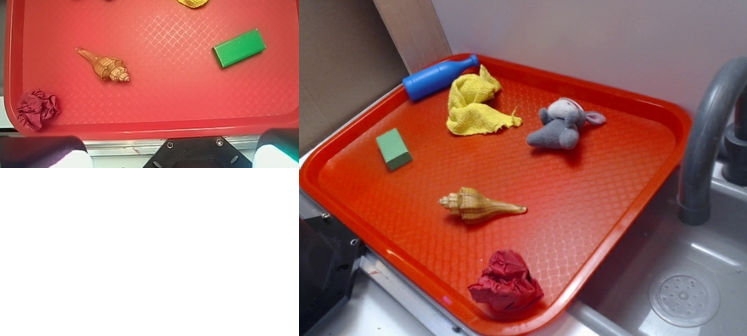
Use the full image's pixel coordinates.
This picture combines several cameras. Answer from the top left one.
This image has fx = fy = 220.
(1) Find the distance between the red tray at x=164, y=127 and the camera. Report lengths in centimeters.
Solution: 27.3 centimeters.
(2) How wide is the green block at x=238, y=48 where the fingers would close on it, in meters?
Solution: 0.030 meters.
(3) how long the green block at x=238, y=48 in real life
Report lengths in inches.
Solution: 2.6 inches.
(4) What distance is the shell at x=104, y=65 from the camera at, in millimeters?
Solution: 279 millimeters.
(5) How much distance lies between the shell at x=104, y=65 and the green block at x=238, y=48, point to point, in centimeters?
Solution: 17.2 centimeters.
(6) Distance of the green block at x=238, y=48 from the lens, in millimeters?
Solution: 280 millimeters.
